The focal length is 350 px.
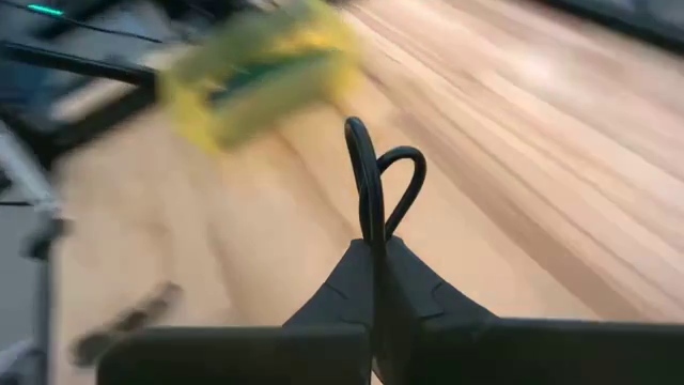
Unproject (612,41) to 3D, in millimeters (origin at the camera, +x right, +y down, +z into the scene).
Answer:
(321, -181, 403)

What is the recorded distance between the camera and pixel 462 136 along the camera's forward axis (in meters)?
0.383

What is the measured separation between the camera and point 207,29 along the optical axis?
67.7 cm

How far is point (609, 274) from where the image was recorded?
269 mm

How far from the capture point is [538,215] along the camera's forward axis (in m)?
0.310

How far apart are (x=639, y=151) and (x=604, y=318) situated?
0.168m

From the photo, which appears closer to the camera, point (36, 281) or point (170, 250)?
point (170, 250)

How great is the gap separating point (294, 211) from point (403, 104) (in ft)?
0.628

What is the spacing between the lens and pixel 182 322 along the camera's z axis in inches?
13.53

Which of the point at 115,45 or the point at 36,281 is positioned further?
the point at 115,45

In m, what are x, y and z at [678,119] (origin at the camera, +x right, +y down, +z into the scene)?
(0.322, -0.072, 0.327)

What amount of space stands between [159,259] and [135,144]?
0.796 ft

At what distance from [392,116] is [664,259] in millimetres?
287

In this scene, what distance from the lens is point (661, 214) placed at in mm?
284

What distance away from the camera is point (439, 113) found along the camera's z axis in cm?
41.0

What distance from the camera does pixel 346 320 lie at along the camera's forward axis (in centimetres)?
5.9

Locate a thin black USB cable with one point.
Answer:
(386, 176)

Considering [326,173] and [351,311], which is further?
[326,173]
